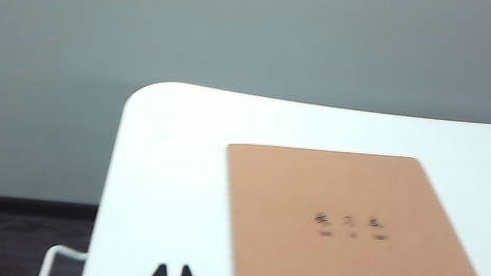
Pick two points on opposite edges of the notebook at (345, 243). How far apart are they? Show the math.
Physical span ≈ 17.7 cm
Opposite edges: (233, 243), (459, 243)
Span in the image = 459 - 233 = 226 px
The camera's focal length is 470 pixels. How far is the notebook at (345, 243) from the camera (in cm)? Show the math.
Distance = focal length * physical span / span in the image = 470 * 17.7 / 226 = 36.8 cm
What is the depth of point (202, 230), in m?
0.35
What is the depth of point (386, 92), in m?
0.91
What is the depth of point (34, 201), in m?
1.14
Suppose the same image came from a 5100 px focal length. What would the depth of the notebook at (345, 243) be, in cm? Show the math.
Distance = focal length * physical span / span in the image = 5100 * 17.7 / 226 = 399.4 cm
